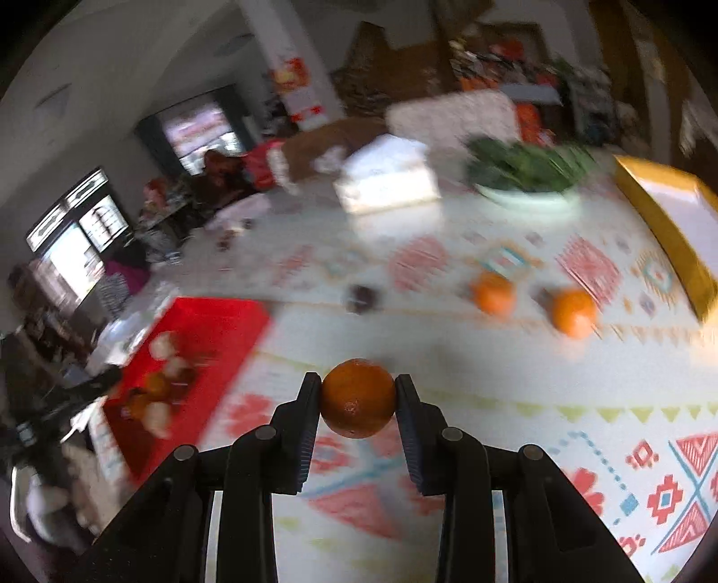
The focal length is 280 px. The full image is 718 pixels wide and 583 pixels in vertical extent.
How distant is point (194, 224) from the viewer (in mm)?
3277

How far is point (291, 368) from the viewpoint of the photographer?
0.789 feet

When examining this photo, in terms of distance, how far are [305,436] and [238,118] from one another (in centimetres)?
721.6

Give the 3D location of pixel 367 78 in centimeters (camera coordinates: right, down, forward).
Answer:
(17.3, -324.0, 283.9)

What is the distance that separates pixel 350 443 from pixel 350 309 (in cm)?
13.2

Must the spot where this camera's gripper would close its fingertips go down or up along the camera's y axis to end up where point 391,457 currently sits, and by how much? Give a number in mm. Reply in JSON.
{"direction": "down", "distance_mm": 57}

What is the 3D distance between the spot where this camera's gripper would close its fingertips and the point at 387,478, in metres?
0.07

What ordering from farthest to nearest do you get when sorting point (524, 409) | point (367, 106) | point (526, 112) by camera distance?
point (367, 106) > point (526, 112) > point (524, 409)

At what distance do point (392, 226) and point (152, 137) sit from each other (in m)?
6.02

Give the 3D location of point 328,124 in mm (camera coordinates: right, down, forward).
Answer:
(-92, -642, 797)

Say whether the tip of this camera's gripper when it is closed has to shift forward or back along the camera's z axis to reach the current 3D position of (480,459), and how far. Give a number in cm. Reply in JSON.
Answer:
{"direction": "back", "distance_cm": 6.7}

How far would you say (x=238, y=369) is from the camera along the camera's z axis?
256 millimetres

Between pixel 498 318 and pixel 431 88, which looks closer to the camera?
pixel 498 318

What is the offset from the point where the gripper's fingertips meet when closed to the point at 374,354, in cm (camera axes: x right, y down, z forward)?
(1.5, -0.1, 9.0)

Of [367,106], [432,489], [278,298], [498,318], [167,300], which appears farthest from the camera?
[367,106]

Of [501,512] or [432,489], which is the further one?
[501,512]

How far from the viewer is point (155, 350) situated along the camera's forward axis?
1.017 ft

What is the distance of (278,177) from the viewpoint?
0.98 metres

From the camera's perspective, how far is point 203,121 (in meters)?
4.28

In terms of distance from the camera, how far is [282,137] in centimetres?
245.4

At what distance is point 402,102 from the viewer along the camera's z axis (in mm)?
2787

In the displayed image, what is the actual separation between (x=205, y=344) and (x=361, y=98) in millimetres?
3802

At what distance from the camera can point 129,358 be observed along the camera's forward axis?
1.044ft

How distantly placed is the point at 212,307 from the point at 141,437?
20.1 centimetres

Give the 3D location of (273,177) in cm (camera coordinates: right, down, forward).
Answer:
(-86.0, -139.0, 257.4)

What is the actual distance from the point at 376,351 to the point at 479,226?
197 millimetres

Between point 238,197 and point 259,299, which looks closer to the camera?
point 259,299
